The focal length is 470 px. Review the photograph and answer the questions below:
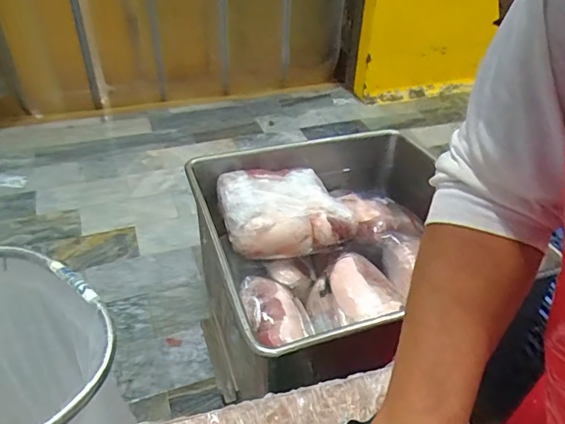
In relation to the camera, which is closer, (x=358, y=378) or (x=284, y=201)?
(x=358, y=378)

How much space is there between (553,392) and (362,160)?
41.56 inches

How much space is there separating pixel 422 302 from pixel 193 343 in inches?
48.56

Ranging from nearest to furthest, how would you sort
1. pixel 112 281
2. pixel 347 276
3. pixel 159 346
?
pixel 347 276 < pixel 159 346 < pixel 112 281

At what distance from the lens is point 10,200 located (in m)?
1.931

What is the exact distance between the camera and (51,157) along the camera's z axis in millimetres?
2159

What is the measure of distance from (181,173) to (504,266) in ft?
6.227

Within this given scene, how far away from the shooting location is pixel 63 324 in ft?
2.482

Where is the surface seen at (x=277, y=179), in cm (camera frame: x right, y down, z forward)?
(-1.2, -8.2, 119.3)

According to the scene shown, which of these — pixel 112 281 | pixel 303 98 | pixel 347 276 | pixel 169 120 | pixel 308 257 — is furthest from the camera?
pixel 303 98

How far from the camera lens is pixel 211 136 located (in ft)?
8.006

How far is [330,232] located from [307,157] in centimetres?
25.5

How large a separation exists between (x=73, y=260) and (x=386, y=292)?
1.227m

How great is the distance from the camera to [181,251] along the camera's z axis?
183.0 cm

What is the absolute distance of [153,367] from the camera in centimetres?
140.9

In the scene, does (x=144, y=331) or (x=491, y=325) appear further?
(x=144, y=331)

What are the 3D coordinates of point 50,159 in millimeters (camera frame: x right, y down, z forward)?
(-1068, -241, 2148)

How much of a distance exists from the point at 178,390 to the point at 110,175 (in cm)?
111.0

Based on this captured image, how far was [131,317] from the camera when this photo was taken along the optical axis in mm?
1553

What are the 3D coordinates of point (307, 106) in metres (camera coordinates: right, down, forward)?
(0.144, -0.609, 2.688)

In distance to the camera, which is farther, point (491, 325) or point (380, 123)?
point (380, 123)

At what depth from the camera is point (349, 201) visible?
1.236 m

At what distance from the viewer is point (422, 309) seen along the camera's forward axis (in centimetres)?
38.0
